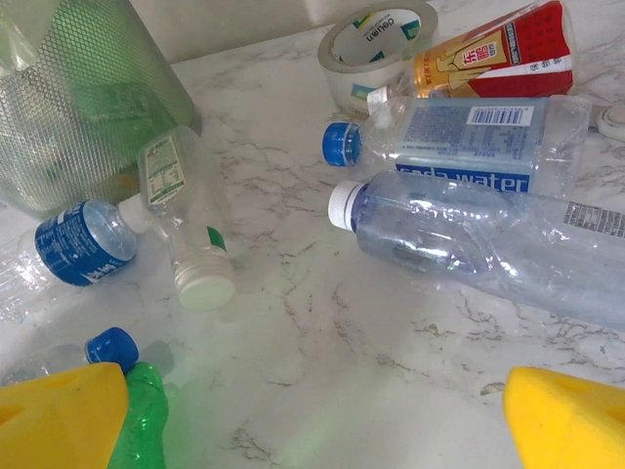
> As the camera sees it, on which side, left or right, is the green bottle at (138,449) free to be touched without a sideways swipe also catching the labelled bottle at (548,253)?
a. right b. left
b.
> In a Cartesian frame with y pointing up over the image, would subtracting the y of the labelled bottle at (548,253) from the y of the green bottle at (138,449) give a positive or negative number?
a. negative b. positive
a.
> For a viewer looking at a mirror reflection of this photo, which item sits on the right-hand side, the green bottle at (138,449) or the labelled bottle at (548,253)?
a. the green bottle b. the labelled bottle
a.
